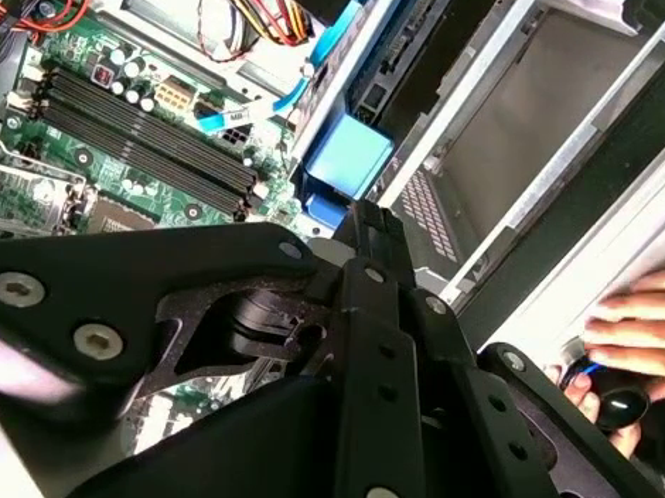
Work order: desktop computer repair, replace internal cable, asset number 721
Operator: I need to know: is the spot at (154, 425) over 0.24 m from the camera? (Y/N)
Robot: Y
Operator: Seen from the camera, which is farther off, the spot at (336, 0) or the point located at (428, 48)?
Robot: The point located at (428, 48).
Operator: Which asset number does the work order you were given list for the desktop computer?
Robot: The asset number listed is 721.
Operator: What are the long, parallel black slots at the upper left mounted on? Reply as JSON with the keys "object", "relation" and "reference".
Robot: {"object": "long black slots", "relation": "on", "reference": "green circuit board"}
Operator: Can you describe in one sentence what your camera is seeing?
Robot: A black gripper is held over an open computer case with a green circuit board and coloured cables, while a person's fingers hold a round black object at the right.
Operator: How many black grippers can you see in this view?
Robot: Just one
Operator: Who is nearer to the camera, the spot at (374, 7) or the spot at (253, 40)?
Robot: The spot at (374, 7) is closer.
